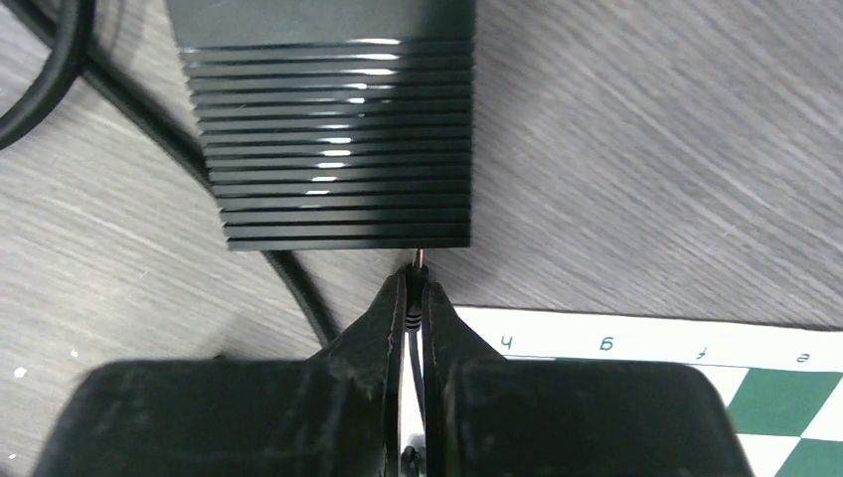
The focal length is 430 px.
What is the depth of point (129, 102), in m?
0.120
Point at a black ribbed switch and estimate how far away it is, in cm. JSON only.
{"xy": [329, 81], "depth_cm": 9.5}
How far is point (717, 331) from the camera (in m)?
0.158
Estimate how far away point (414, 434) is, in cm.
17.7
